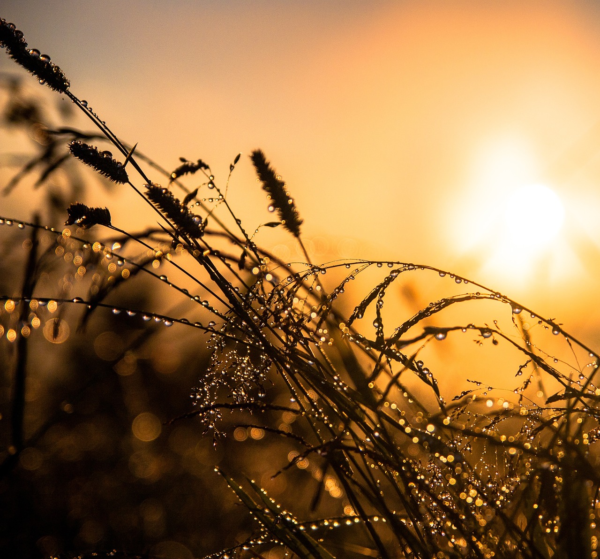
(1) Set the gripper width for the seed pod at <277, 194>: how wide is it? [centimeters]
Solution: 0.9
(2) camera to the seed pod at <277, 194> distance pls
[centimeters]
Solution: 31.9
